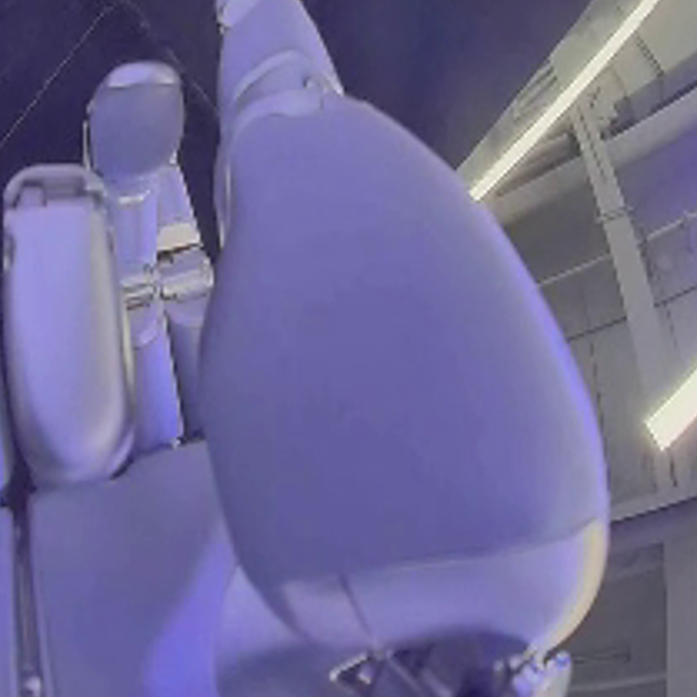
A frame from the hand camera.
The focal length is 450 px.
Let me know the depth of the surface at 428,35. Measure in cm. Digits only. 114.2
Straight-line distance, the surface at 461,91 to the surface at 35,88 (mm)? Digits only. 1177
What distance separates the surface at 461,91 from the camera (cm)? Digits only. 127.7
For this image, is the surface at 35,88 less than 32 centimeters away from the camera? Nope
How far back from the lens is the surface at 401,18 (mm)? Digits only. 1095
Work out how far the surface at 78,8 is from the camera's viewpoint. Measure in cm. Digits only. 58.7
